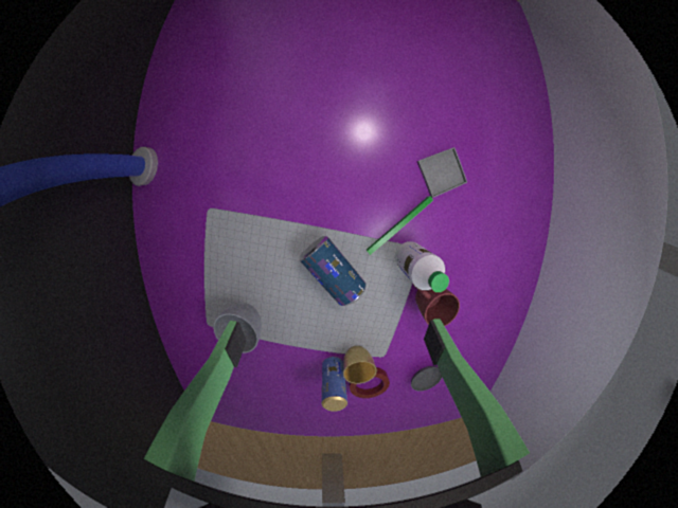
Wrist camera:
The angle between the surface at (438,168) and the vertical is 90 degrees.
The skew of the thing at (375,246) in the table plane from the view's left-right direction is 41 degrees.
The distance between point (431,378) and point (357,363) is 24.9 cm.
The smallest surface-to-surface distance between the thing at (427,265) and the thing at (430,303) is 0.8 cm.
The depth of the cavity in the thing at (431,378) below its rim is 2.4 cm.
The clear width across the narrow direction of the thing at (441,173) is 7.3 cm.
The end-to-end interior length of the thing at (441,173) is 8.7 cm.
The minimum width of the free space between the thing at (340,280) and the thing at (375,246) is 4.0 cm.
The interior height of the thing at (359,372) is 6.8 cm.
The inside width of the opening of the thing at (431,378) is 9.2 cm.
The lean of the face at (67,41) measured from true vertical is 0 degrees.
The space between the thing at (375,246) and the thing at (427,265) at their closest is 3.1 cm.
